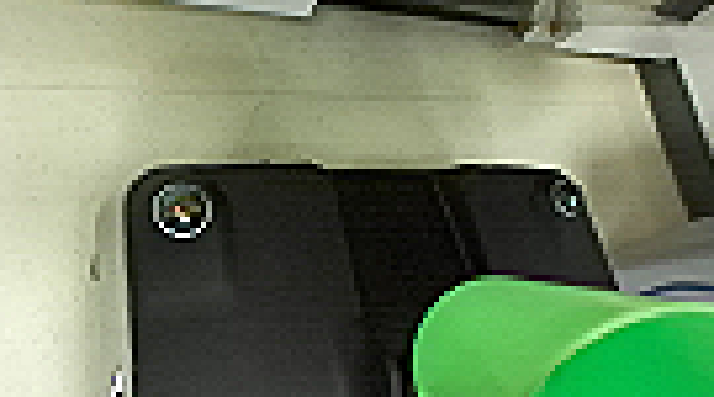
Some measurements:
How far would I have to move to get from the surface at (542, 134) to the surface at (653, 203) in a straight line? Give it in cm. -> About 41.3 centimetres
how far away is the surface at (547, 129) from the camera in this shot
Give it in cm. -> About 119.6 centimetres
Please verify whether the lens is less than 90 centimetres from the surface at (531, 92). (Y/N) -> N
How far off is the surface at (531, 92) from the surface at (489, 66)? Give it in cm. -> About 13.9 centimetres
